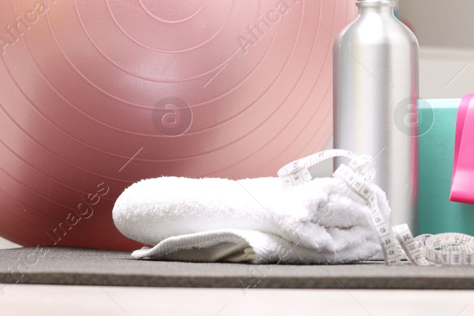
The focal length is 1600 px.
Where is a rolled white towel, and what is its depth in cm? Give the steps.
Position in the image: (248, 222)
Opposite edges: (112, 214), (387, 216)
Apparent span = √((387 − 112)² + (216 − 214)²) = 275 px
Physical span ≈ 26.9 cm
Depth = focal length × physical span ÷ apparent span = 1600 × 26.9 ÷ 275 = 156.5 cm
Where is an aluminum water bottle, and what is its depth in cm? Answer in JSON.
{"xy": [378, 93], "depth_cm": 168.2}
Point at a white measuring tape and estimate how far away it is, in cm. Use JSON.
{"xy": [402, 233], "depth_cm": 156.6}
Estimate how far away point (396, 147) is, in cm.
168.4
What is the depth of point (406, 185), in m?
1.687
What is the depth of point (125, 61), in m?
1.709
